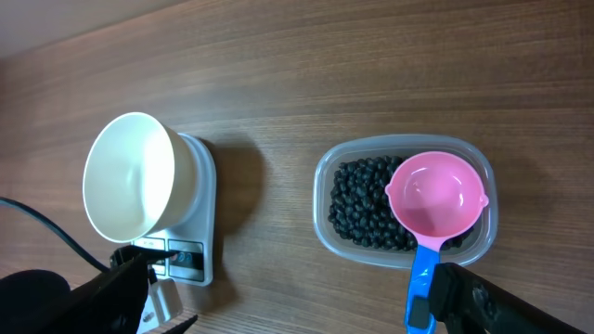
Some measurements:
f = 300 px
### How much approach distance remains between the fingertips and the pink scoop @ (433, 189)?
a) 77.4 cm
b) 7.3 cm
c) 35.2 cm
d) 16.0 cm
d

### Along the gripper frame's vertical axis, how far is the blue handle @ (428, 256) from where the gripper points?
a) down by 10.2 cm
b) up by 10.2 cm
a

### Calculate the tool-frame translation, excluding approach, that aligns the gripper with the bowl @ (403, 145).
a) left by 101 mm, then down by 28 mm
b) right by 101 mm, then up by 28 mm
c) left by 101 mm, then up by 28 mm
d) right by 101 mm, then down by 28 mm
d

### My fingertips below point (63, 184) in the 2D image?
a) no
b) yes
b

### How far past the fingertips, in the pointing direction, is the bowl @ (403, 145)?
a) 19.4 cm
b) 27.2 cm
a

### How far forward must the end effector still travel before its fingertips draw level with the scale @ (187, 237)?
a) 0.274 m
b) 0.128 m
a

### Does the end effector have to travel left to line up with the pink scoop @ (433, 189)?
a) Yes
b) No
b

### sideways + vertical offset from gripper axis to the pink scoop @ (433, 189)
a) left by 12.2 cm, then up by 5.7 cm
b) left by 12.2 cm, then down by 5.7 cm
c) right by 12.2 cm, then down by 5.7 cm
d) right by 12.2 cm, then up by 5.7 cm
c

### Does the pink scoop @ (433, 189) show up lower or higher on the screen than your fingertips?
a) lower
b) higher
b

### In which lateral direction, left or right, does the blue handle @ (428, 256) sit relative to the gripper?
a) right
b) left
a

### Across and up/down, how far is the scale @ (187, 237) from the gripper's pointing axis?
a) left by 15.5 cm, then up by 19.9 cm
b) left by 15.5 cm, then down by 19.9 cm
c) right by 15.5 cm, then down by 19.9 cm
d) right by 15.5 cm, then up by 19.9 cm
b

